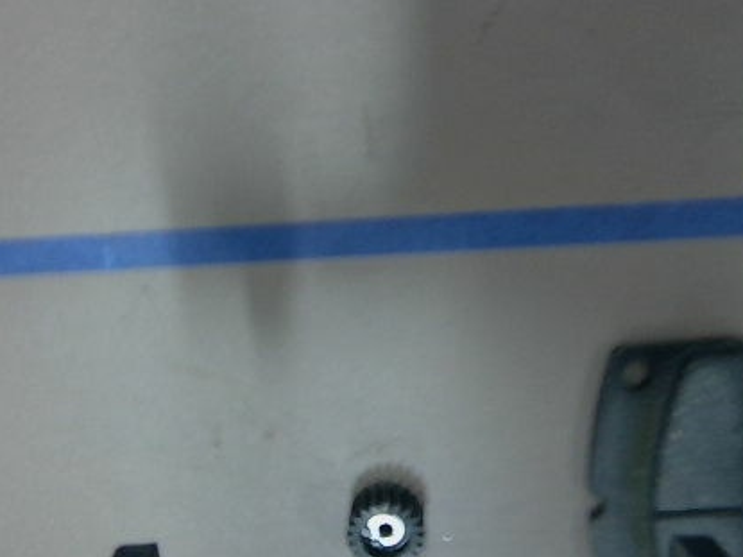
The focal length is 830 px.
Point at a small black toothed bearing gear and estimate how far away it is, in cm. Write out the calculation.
Pixel: (385, 518)
Edge pixels: (348, 526), (423, 526)
Size in the image = 423 − 348 = 75 px
Actual size ≈ 2.2 cm
Distance from the camera = focal length × actual size / size in the image = 830 × 2.2 / 75 = 24.3 cm
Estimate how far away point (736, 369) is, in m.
0.218
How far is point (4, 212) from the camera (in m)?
0.226
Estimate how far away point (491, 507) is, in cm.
24.1
